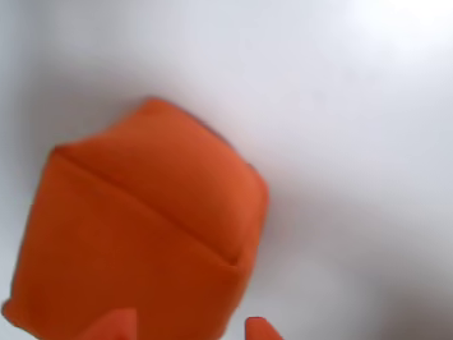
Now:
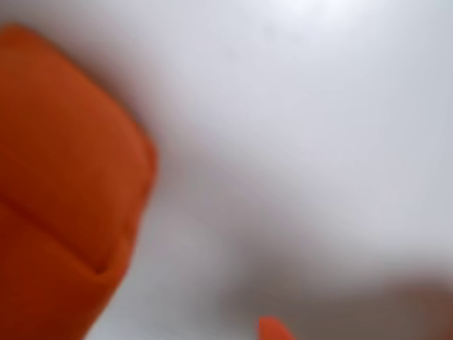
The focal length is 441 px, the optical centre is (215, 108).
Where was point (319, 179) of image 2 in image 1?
[431, 204]
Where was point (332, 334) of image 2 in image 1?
out of view
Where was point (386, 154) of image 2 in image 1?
out of view
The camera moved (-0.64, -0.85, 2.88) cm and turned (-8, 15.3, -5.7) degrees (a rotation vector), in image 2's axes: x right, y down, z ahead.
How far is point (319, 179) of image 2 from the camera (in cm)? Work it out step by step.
In image 1: (431, 204)
Lens distortion: small
With the camera's turn undone = (431, 204) rotated by (8, -15.3, 5.7) degrees = (290, 149)
Disparity in y = 149 - 179 = -30 px
Pixels from centre = 149 - 108 = 41 px
Depth = (focal length * move down - pixels from centre * move ahead) / disparity = (441 * (-0.85) - 41 * 2.88) / (-30) = (-374.85 - 118.08) / (-30) = -492.93 / (-30) = 16.4 cm
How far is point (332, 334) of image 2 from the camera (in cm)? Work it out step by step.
In image 1: out of view, so can't triangulate
Estimated depth ≈ 19.9 cm
